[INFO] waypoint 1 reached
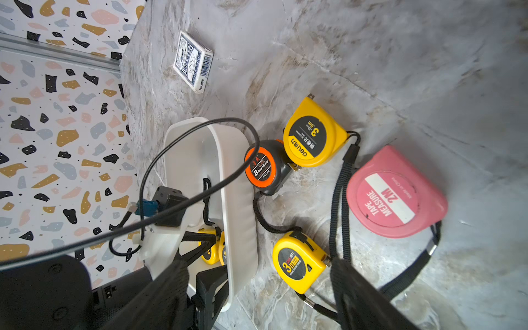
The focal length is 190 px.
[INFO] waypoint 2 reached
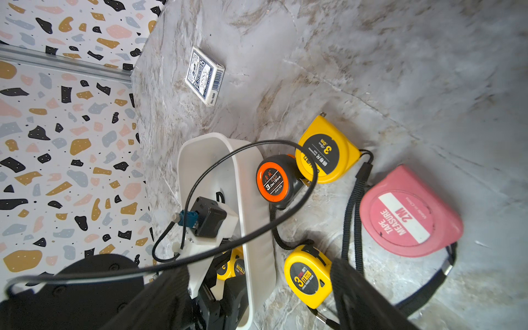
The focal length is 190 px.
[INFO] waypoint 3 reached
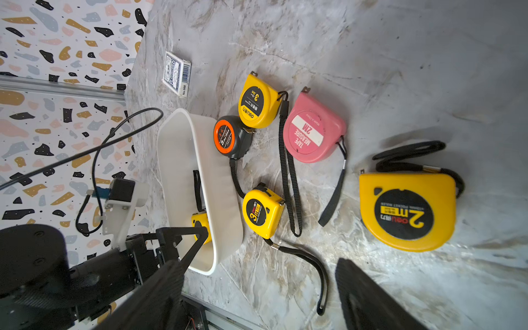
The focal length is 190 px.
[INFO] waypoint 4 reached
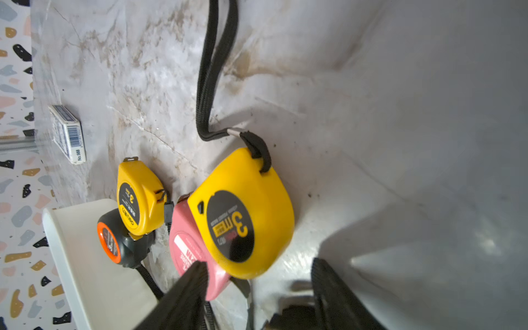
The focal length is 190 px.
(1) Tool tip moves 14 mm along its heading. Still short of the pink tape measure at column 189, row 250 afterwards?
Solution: yep
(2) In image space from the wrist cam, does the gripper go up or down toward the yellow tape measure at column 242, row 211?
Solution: up
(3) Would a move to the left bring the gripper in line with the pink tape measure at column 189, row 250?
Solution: yep
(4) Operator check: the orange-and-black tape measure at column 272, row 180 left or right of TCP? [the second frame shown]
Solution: right
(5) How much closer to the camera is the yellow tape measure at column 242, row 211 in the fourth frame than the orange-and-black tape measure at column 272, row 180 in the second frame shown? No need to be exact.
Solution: 130 mm
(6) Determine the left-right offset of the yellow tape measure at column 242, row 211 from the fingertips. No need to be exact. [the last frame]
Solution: left: 9 mm
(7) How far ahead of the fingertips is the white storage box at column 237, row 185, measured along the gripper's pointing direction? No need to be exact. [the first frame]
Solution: 132 mm
